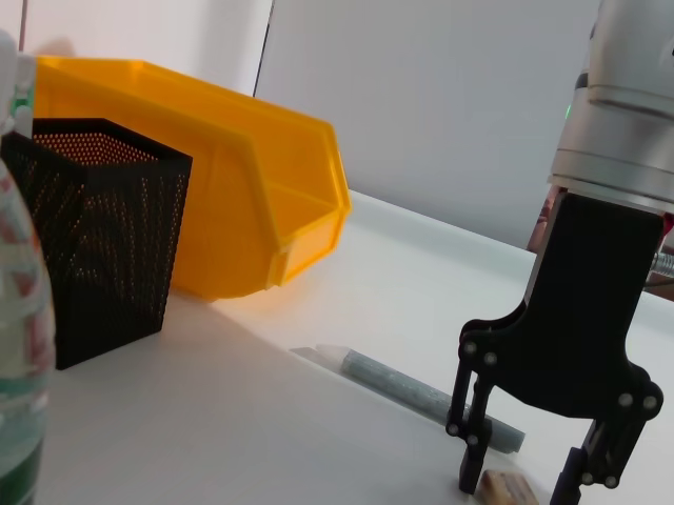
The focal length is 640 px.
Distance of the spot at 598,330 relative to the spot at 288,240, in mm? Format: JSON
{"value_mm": 203}

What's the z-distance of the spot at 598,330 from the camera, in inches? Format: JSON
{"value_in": 10.2}

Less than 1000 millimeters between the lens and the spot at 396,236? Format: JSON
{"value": true}

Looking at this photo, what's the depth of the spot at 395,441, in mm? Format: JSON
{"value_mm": 343}

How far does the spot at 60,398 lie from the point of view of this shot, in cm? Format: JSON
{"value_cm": 30.6}

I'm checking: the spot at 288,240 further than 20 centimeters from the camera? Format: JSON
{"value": true}

